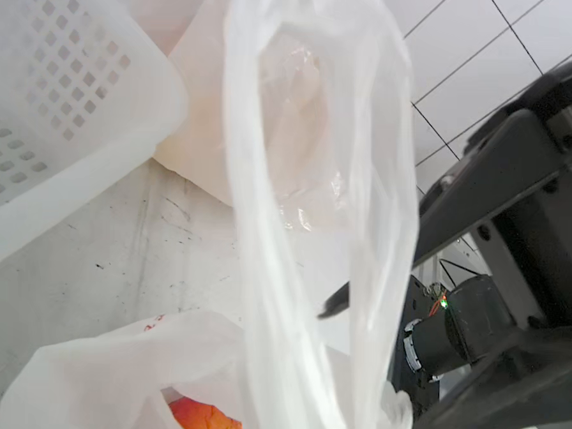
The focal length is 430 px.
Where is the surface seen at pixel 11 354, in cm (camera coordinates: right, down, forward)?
(-15.0, 7.4, 27.1)

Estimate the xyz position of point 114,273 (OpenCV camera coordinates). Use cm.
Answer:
(-11.6, 3.9, 32.7)

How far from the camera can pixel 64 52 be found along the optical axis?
31.1cm

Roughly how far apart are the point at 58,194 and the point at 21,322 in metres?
0.104

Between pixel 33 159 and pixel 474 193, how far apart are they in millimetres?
308

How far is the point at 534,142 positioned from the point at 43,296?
11.42 inches

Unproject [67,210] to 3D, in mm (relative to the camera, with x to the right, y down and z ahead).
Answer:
(-100, -2, 222)

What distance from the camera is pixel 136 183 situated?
0.371 meters

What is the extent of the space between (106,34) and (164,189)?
126 mm

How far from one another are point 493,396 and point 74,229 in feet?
0.961

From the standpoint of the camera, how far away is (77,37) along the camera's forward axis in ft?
0.998

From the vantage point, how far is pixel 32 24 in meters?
0.309

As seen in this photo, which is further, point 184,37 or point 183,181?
point 183,181

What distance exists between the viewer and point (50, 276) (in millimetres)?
303

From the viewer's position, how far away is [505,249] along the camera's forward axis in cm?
15.3

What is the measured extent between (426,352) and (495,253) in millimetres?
344

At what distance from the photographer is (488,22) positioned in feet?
1.726

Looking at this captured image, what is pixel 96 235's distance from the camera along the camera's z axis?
0.332m

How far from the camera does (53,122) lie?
13.07 inches
